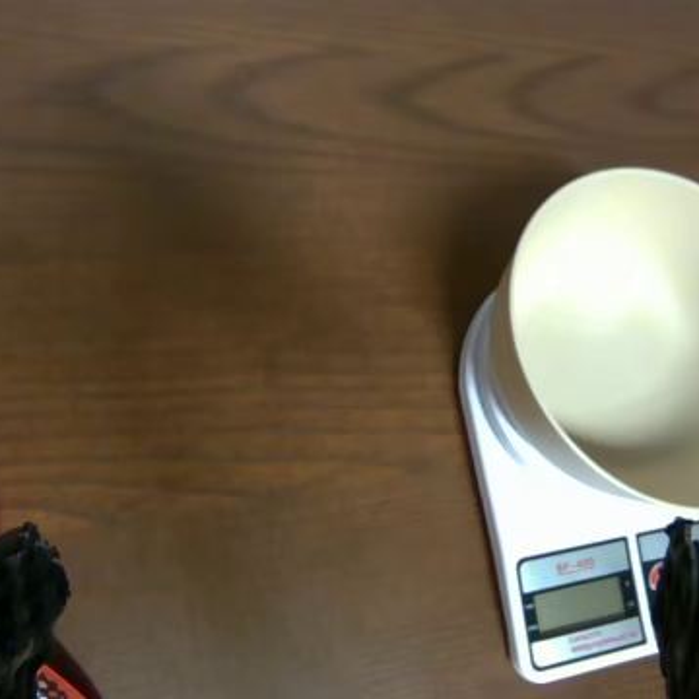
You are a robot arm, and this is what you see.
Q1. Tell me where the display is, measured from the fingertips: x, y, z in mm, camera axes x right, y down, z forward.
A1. 109, 97, 228

